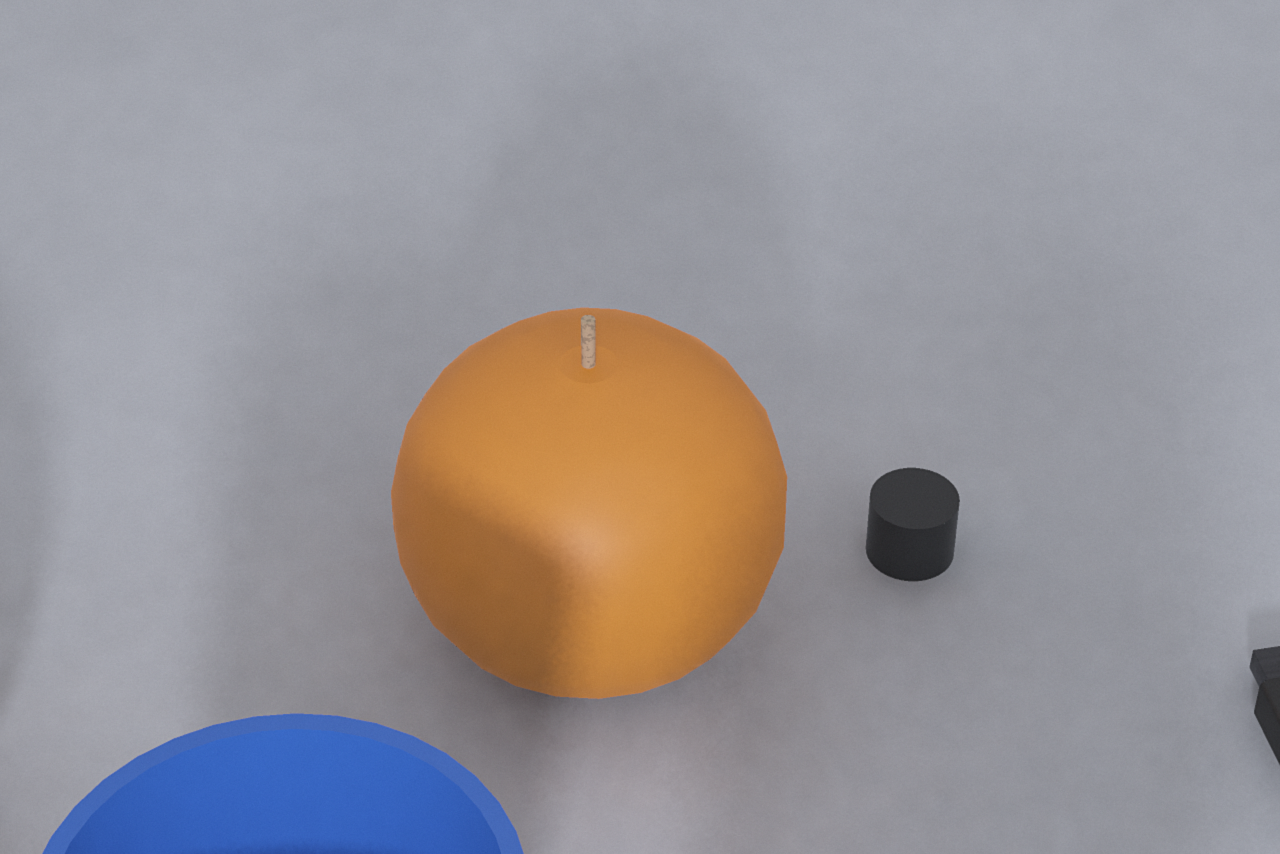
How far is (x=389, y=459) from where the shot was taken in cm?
57.8

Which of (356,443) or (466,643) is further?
(356,443)

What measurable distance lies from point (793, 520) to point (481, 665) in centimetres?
8.3

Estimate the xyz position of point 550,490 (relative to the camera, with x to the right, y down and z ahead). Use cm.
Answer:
(-1.5, 1.1, 48.5)

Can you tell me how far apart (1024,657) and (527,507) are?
110mm

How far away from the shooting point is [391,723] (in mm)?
524

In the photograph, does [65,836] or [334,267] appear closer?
[65,836]

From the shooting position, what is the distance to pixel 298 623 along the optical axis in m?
0.543

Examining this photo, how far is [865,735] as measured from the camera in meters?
0.523

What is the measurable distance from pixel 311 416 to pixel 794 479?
0.102m

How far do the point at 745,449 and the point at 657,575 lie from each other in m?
0.029

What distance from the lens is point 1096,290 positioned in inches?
24.43

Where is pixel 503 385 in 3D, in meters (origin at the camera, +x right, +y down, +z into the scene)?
(-0.024, -0.007, 0.497)

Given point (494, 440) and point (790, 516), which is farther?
point (790, 516)

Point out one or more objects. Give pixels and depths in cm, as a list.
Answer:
- cap (912, 524): 54.4 cm

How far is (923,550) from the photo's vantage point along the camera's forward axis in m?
0.547

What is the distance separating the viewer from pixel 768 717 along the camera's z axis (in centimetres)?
52.6

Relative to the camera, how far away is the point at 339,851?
42.0cm
